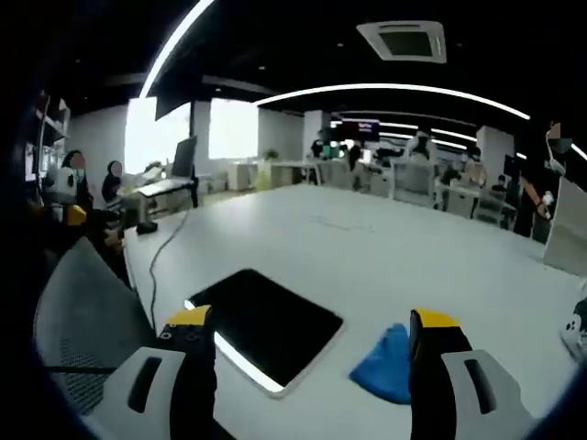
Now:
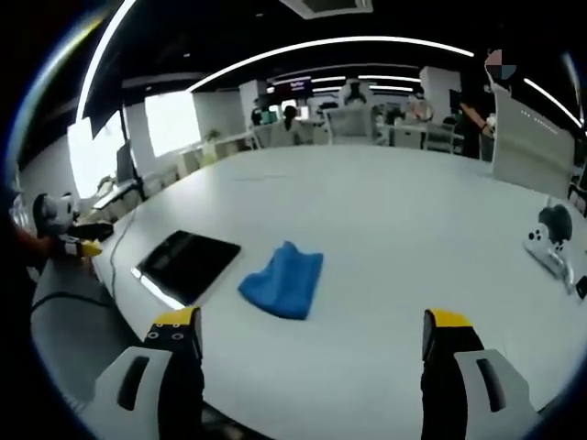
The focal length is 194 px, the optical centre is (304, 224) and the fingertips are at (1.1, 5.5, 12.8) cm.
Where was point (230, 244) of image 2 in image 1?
[329, 312]
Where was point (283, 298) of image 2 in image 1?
[402, 385]
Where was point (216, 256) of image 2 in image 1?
[314, 324]
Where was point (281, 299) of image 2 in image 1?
[399, 385]
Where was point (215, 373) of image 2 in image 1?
out of view
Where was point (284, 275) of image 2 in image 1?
[401, 362]
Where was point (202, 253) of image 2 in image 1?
[290, 313]
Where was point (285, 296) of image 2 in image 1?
[403, 384]
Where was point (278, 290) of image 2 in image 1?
[397, 376]
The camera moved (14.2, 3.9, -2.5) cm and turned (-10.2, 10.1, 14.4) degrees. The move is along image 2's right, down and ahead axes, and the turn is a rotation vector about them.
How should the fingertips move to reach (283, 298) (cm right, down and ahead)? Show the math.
Match in image 1: (402, 385)
Lens distortion: too large to triangulate
Estimated depth ~ 21.1 cm
Right of the camera ~ -2.3 cm
Down from the camera ~ 8.5 cm
From the fingertips = (right, down, depth) - fingertips = (-2.3, 8.5, 21.1) - (1.1, 5.5, 12.8) = (-3.4, 3.0, 8.3) cm
Between the fingers? no
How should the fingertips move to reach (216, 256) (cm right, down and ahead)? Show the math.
Match in image 1: (314, 324)
Lens distortion: too large to triangulate
Estimated depth ~ 30.1 cm
Right of the camera ~ -14.7 cm
Down from the camera ~ 5.3 cm
From the fingertips = (right, down, depth) - fingertips = (-14.7, 5.3, 30.1) - (1.1, 5.5, 12.8) = (-15.8, -0.2, 17.3) cm
Between the fingers? no
